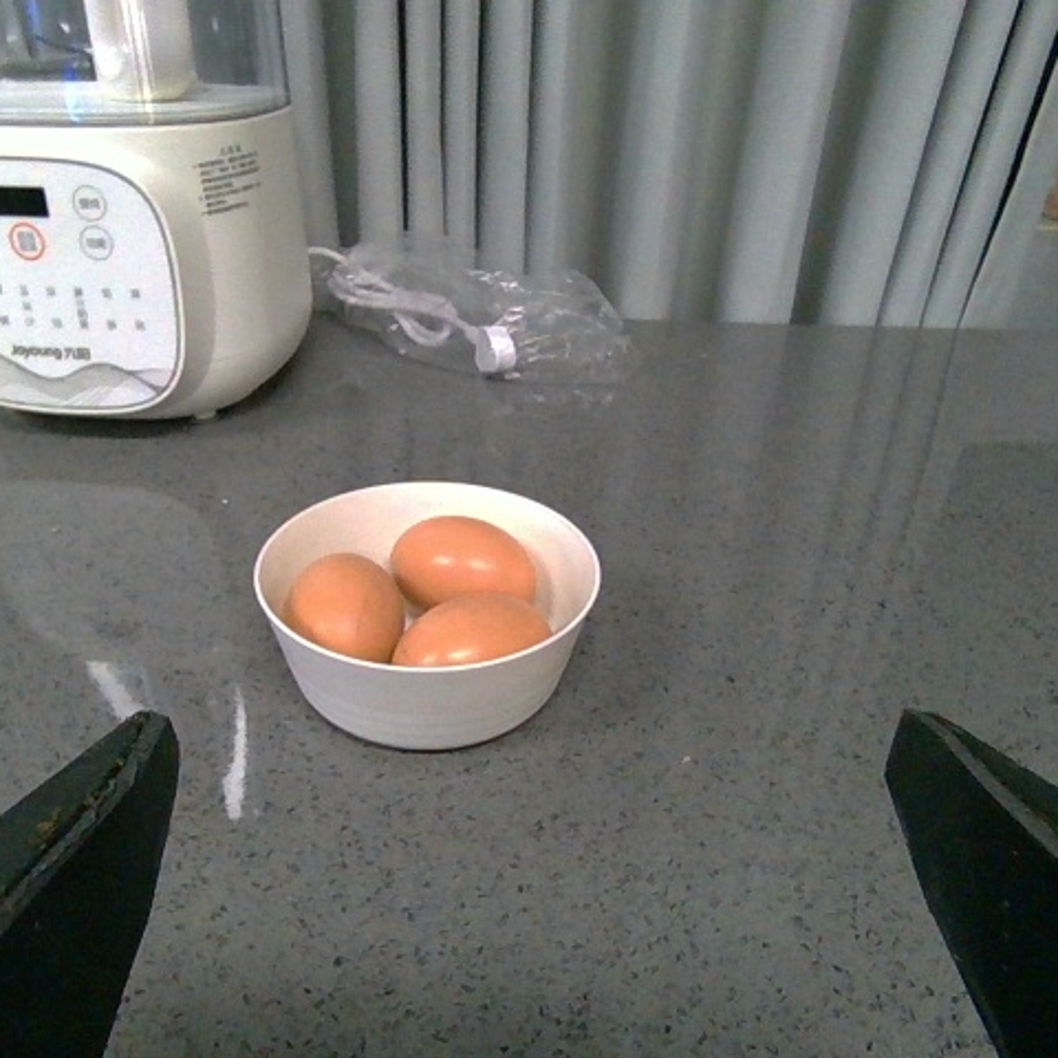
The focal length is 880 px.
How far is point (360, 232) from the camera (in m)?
0.704
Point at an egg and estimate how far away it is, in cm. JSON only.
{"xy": [342, 600], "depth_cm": 29.3}
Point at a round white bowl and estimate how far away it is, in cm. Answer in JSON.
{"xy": [395, 706], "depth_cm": 27.1}
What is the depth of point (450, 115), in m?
0.644
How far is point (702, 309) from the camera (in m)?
0.738
